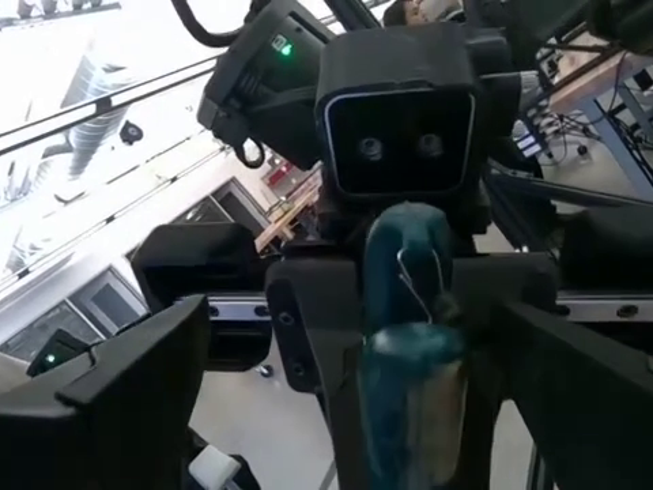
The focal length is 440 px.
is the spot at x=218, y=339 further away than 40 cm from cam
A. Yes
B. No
B
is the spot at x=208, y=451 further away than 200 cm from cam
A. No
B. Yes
A
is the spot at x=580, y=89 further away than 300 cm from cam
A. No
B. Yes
A
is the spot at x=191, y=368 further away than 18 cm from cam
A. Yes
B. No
B
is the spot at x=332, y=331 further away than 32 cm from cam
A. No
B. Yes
A
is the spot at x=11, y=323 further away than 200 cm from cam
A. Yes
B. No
A
